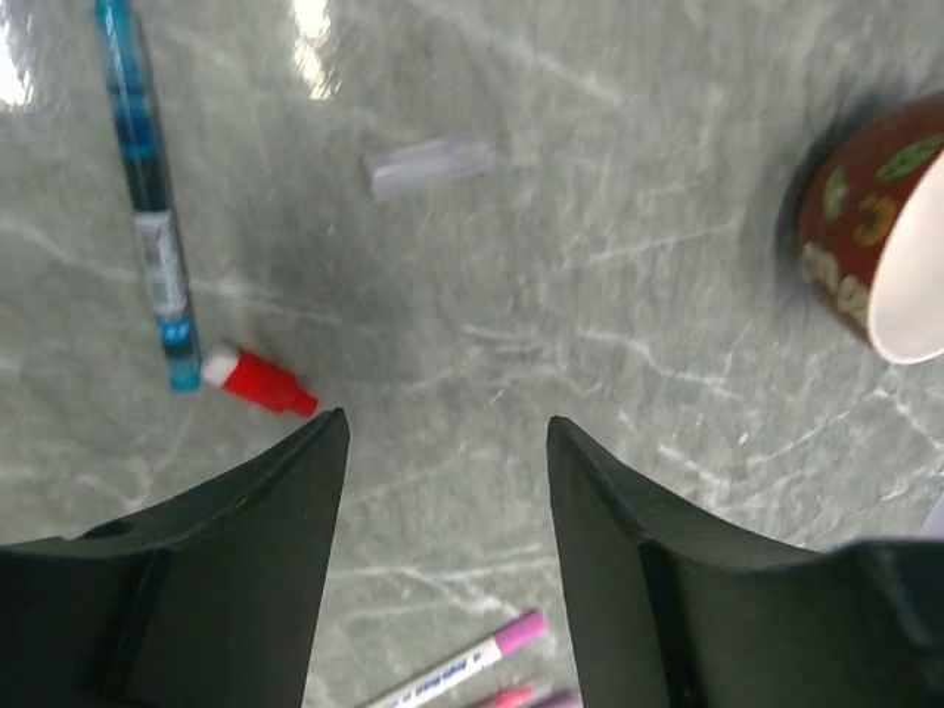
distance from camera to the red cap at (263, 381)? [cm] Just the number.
19.7

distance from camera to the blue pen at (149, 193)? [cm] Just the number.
16.0

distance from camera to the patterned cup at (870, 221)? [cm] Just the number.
21.3

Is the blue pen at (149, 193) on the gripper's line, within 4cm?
Nope

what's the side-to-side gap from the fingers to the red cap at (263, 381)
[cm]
left 6.5

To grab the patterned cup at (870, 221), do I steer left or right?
right

